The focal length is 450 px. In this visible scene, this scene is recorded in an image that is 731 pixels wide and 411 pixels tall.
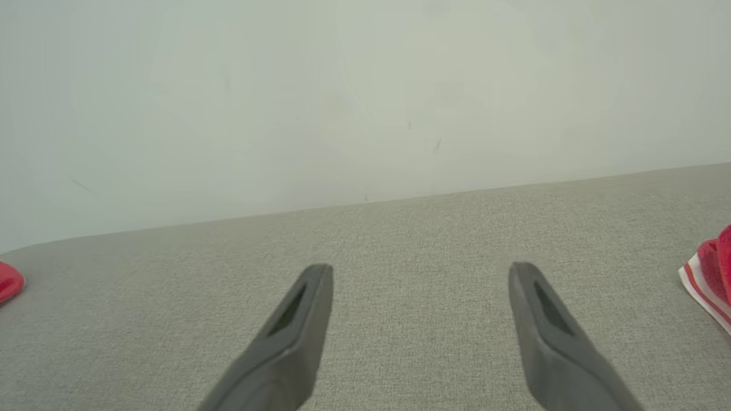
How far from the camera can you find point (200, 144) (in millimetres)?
669

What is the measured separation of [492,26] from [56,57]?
0.574 m

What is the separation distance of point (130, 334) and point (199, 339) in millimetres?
63

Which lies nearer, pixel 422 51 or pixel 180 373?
pixel 180 373

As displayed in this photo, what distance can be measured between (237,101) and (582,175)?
18.56 inches

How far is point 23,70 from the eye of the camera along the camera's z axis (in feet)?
2.206

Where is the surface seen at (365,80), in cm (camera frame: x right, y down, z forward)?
(0.2, -15.7, 57.3)

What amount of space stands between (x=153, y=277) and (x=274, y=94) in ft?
0.946

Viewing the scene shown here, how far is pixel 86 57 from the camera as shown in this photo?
642 mm

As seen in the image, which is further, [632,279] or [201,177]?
[201,177]

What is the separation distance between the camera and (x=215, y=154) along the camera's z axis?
0.671 metres

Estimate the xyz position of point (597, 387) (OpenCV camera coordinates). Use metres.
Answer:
(0.038, 0.030, 0.067)

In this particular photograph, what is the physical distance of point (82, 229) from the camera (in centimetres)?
79.5

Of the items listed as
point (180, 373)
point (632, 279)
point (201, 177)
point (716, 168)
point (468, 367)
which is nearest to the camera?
point (468, 367)

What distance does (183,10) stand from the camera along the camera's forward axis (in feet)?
1.913

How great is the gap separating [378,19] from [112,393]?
449 millimetres

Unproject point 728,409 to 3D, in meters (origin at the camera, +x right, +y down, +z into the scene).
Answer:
(0.177, 0.101, 0.186)

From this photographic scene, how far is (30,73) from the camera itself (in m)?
0.673

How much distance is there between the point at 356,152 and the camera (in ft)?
2.044

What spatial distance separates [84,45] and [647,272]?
70.6 cm

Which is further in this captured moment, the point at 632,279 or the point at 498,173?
the point at 498,173

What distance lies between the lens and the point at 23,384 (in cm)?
33.4

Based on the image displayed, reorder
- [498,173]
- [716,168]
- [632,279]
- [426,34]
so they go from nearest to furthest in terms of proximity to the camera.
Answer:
[632,279]
[716,168]
[426,34]
[498,173]
